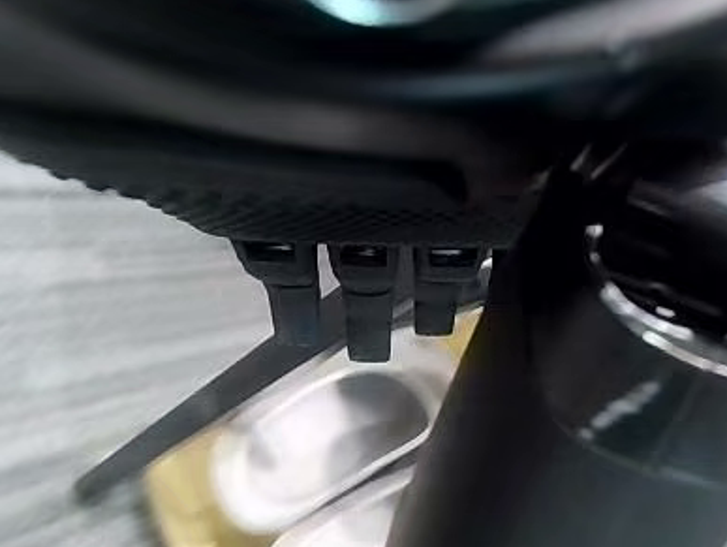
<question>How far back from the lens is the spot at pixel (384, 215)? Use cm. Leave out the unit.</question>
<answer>7.8</answer>
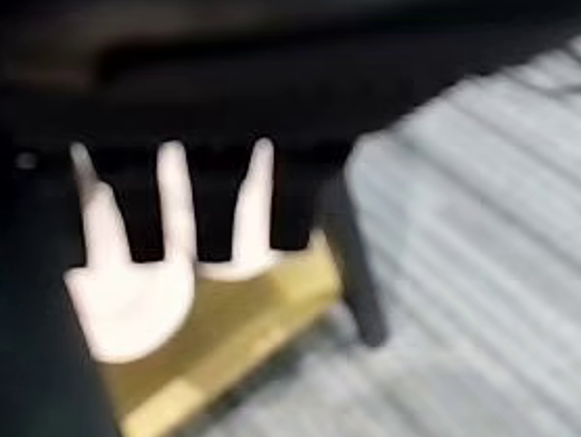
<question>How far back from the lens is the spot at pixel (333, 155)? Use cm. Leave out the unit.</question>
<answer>10.0</answer>
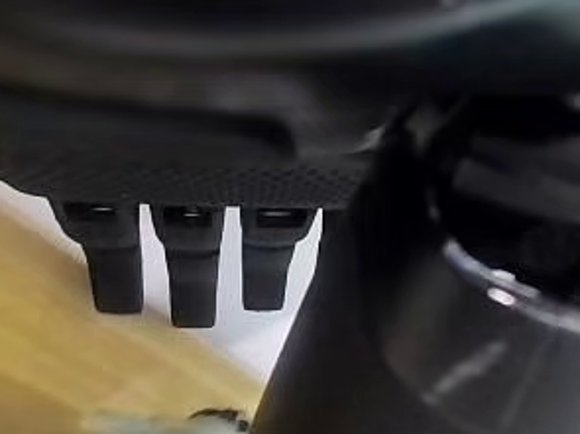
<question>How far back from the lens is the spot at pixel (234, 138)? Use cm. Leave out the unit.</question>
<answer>6.3</answer>
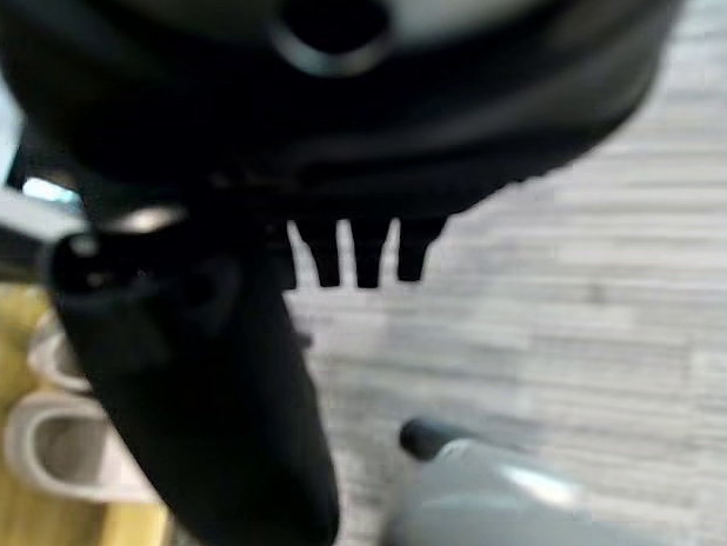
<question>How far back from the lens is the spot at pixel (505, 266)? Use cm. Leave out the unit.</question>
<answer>59.6</answer>
